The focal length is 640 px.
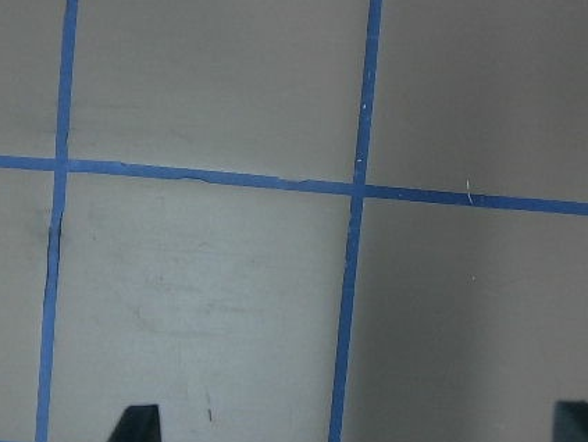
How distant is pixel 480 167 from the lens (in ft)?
1.664

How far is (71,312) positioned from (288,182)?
20.7cm

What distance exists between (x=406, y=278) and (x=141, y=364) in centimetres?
22.7

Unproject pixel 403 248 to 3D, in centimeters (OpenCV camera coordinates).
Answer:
(8.8, 2.2, 51.6)

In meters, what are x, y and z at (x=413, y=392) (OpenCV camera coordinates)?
(0.097, 0.139, 0.528)

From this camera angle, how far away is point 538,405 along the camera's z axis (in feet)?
1.721

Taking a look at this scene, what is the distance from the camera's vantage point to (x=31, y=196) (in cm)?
52.5

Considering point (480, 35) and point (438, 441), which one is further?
point (438, 441)

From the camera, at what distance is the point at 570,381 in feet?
1.711

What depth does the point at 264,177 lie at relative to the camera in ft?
1.691

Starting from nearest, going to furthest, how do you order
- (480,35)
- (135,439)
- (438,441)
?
(135,439)
(480,35)
(438,441)

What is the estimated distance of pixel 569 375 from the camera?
1.710 ft

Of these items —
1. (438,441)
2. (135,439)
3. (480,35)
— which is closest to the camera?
(135,439)

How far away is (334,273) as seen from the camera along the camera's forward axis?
1.708 feet

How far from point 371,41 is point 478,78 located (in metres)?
0.090

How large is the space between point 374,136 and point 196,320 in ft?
0.678

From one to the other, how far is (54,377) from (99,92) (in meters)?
0.236

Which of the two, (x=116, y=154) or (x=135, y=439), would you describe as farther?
(x=116, y=154)

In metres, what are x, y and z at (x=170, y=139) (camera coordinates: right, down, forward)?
(-0.099, -0.066, 0.516)

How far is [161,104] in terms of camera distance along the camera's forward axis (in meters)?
0.513

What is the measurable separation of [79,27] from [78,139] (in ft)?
0.296

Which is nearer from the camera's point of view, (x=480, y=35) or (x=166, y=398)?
(x=480, y=35)

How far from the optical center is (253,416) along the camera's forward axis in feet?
1.757
